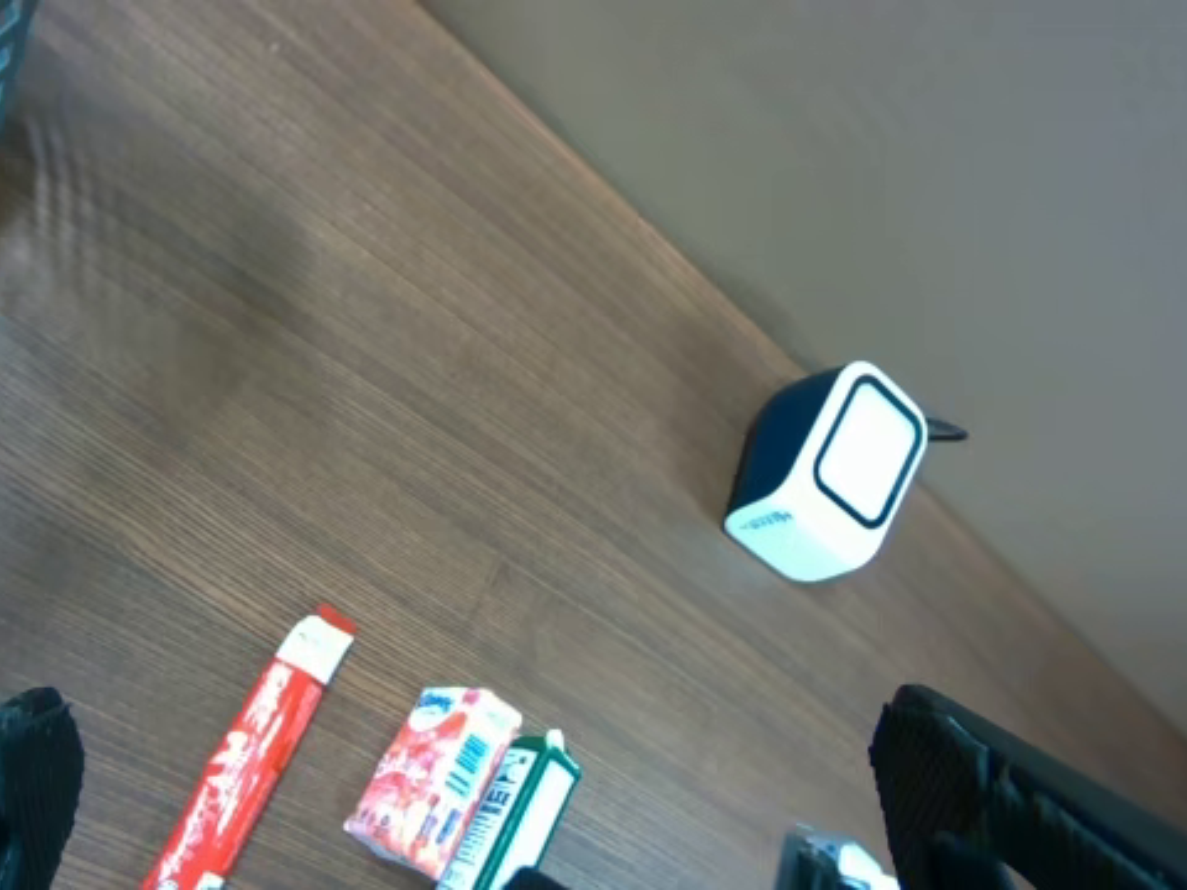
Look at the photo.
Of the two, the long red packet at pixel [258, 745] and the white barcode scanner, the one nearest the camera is the long red packet.
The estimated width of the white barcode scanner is 140 millimetres.
